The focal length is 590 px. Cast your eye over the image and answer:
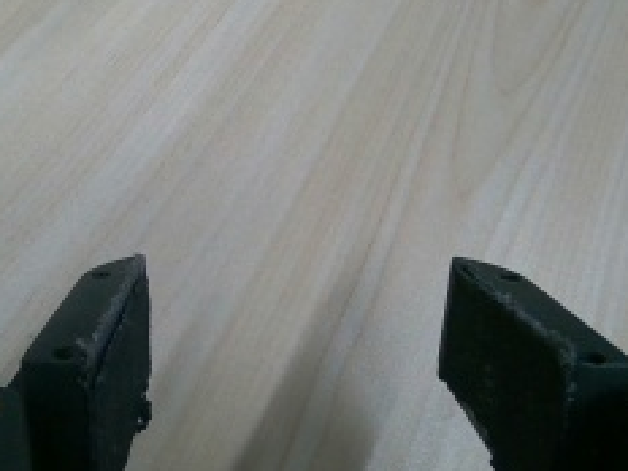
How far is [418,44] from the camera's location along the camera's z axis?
6.99 inches

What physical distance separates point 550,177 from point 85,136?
122 mm

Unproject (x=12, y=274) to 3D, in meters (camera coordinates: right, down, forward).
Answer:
(-0.065, 0.008, 0.119)

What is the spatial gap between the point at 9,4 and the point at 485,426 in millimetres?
152

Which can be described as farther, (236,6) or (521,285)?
(236,6)

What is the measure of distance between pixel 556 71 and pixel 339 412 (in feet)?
0.408

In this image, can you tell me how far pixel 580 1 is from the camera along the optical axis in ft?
0.667

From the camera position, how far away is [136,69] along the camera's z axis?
15.1 cm

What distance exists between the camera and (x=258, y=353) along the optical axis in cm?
12.5

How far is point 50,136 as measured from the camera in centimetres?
13.6

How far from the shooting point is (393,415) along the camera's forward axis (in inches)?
4.99

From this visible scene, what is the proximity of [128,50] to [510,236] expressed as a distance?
0.110 metres

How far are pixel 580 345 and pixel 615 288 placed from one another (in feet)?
0.296

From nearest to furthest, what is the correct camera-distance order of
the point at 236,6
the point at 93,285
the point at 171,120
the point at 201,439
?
the point at 93,285, the point at 201,439, the point at 171,120, the point at 236,6

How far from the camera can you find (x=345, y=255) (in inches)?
5.55

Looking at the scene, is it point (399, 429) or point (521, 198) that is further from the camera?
point (521, 198)

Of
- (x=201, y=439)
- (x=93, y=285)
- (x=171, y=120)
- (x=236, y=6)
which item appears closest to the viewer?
(x=93, y=285)

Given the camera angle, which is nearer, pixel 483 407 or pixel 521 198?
pixel 483 407

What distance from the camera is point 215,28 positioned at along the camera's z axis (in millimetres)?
163

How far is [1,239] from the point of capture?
12.2 cm

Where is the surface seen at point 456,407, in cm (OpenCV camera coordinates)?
(3.1, 3.8, 13.1)

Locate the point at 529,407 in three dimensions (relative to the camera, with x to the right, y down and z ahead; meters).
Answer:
(0.028, 0.023, 0.080)

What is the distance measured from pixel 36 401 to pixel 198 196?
0.264ft
